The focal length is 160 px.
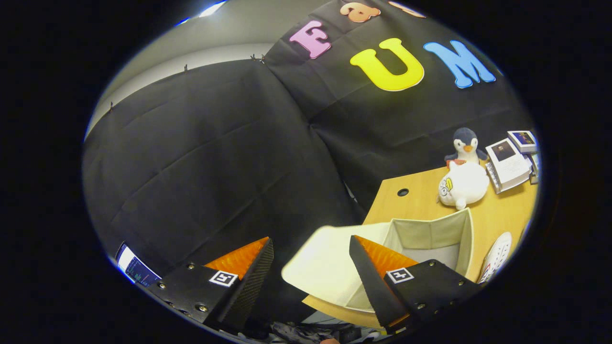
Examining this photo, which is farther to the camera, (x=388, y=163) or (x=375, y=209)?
(x=388, y=163)

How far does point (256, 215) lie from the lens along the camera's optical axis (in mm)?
668

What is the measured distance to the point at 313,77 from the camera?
745 mm

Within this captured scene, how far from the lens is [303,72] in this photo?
29.65 inches

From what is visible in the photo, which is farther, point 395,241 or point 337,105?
point 337,105

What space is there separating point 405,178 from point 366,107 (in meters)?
0.463

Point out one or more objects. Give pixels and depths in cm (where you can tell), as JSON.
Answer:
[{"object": "penguin plush", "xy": [464, 145]}, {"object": "white shoe", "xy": [497, 256]}, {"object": "wooden table", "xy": [502, 215]}, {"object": "lit screen", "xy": [136, 268]}, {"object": "white plush toy", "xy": [463, 186]}, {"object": "beige fabric storage box", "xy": [437, 234], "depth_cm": 25.9}]

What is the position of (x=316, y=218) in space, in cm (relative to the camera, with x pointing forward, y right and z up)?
(87.1, 3.7, -26.6)

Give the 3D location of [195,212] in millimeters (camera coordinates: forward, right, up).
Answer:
(499, -466, -160)

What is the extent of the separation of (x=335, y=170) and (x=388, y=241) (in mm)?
718

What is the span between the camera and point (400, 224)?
310 mm

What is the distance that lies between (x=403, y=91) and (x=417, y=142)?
0.966 ft

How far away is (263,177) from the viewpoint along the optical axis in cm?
72.0

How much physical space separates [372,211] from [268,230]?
19.38 inches

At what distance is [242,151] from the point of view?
2.192ft

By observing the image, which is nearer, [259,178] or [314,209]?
[259,178]

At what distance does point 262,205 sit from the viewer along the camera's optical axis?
69.7 cm

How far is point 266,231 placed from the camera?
0.688m
